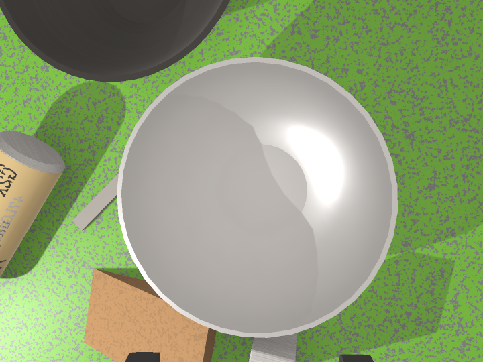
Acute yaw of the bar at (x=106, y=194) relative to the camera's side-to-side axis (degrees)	44
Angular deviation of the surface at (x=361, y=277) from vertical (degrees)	8
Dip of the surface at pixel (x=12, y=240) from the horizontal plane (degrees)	78
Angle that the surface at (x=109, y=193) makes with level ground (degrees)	0
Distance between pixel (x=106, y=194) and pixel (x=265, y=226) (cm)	12.9
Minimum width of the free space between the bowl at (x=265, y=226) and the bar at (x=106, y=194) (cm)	3.6
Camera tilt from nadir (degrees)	10
